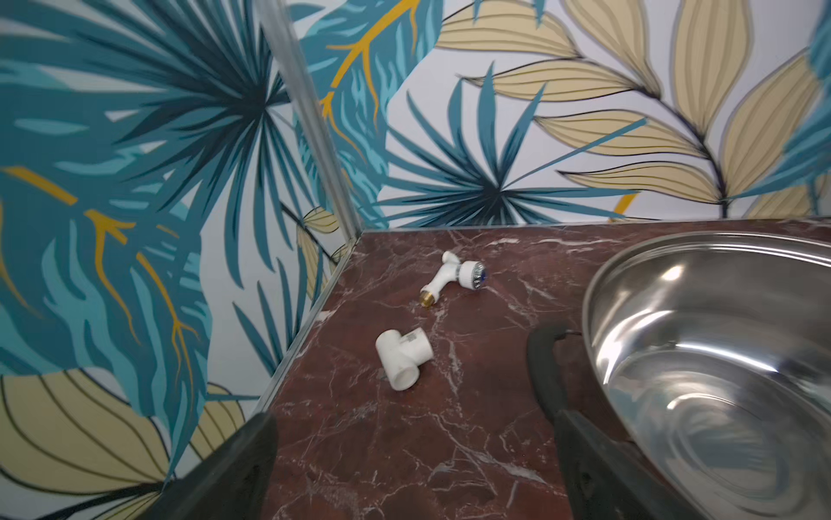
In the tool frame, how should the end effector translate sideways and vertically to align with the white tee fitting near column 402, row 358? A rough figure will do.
Left by 1 inch; down by 6 inches
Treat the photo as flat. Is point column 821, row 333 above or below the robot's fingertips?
Above
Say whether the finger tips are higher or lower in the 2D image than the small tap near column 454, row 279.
Lower
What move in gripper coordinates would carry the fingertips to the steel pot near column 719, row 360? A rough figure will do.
Right by 12 inches, then down by 5 inches, then forward by 6 inches
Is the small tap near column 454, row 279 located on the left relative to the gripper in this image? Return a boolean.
False
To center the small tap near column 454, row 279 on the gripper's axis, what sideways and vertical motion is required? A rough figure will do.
Right by 2 inches, then down by 5 inches
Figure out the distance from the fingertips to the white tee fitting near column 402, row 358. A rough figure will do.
10 inches
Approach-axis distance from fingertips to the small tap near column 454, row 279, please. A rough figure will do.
12 inches
